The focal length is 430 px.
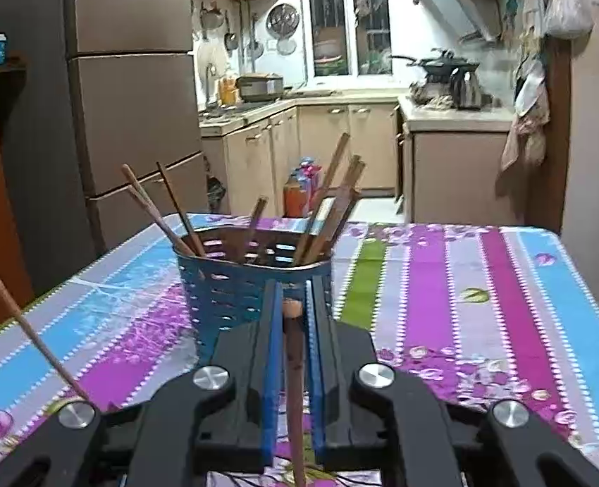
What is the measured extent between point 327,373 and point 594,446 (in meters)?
0.348

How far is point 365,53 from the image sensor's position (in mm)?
3371

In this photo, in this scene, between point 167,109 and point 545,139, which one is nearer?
point 167,109

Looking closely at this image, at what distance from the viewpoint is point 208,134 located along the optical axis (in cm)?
183.6

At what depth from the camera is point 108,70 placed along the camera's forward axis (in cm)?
94.5

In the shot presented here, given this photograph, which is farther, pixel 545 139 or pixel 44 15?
pixel 545 139

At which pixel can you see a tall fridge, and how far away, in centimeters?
(123, 41), 98.0 centimeters

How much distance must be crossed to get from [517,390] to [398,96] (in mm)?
2800

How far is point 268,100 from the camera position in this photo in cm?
301.6

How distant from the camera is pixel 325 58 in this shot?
343.7 centimetres

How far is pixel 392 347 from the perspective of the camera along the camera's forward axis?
456mm

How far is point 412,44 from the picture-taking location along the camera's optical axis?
3188 millimetres

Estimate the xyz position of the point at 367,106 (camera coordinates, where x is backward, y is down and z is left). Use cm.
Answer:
(-302.6, -99.6, -50.1)

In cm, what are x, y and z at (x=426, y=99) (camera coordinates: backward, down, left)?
(-212.2, -74.8, -67.6)

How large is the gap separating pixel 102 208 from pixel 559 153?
4.864 ft

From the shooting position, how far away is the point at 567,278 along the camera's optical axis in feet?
1.760

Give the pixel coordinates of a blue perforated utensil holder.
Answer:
(254, 294)

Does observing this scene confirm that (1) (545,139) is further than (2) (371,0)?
No

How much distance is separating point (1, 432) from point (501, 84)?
246.6 cm
